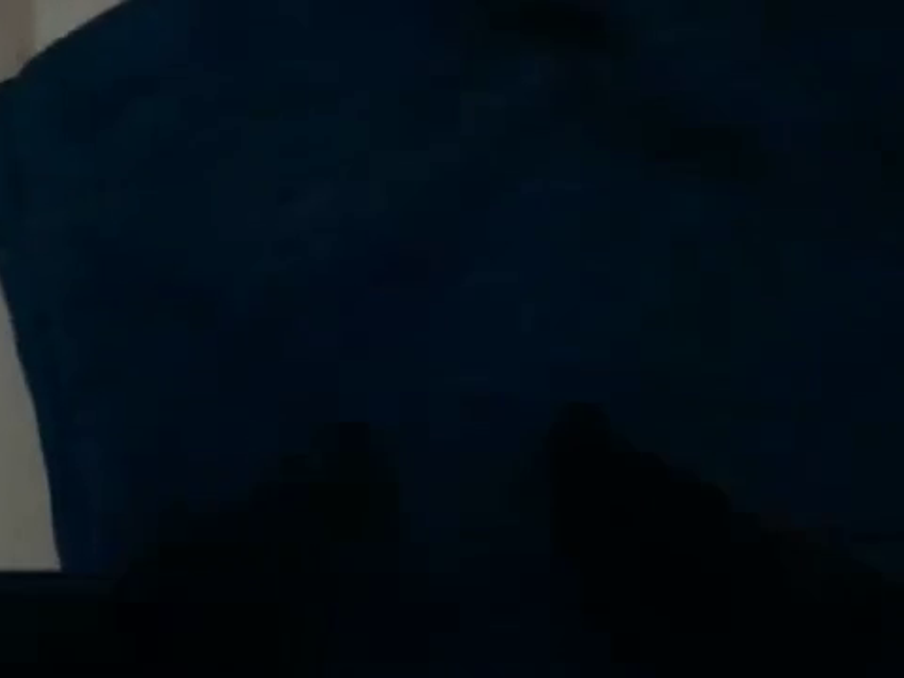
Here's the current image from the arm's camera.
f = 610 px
The horizontal offset in the image from the tool tip to the dark navy garment at (422, 217) is 0.6 centimetres to the left.
Along the gripper's pointing direction, the dark navy garment at (422, 217) lies ahead of the fingertips by 1.7 centimetres.
The TCP, moving up or down in the tool frame to center on the dark navy garment at (422, 217), needs to go 3.8 centimetres up.
